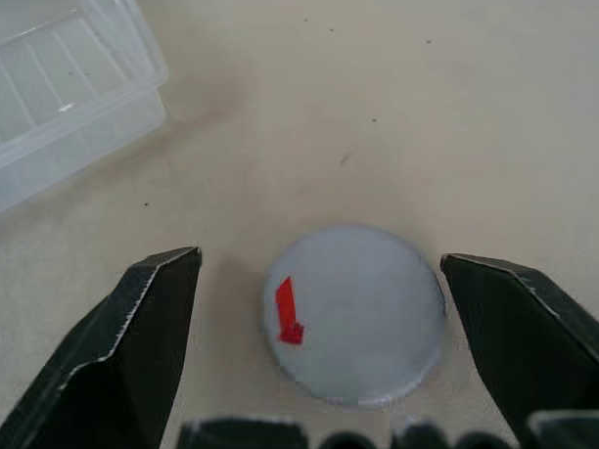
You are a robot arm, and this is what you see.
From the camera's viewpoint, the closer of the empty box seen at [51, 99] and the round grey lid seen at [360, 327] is the round grey lid.
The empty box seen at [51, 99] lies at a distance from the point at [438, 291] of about 6 inches.
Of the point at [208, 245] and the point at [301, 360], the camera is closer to the point at [301, 360].
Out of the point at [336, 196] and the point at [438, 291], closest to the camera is the point at [438, 291].
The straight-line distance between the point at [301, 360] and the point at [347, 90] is 4 inches.
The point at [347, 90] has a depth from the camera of 6 inches.
